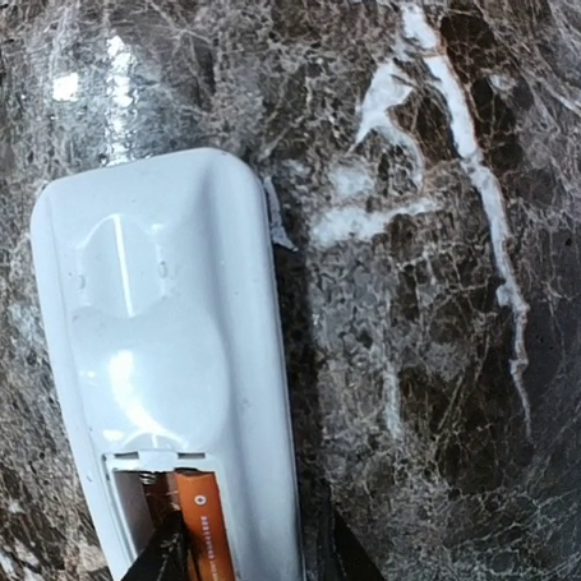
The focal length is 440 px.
what's the in-plane offset to the orange battery seen at x=199, y=494 from the tool tip's line
I need it in m. 0.010 metres to the left, 0.020 metres up
I'd like the distance from the camera to the orange battery seen at x=199, y=494. I need it in m. ~0.080 metres
